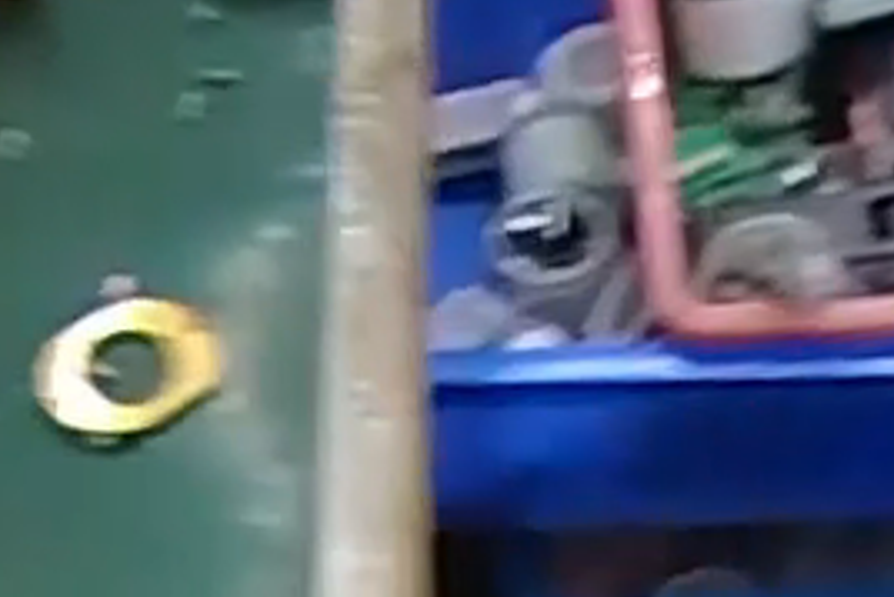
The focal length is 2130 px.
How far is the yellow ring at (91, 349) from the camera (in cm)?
48.7
